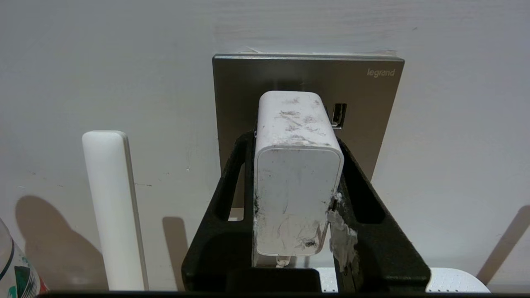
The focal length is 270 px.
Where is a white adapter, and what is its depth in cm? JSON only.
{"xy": [299, 157], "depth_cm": 9.3}
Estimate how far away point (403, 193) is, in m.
0.18
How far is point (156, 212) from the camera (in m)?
0.17
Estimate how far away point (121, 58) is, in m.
0.13
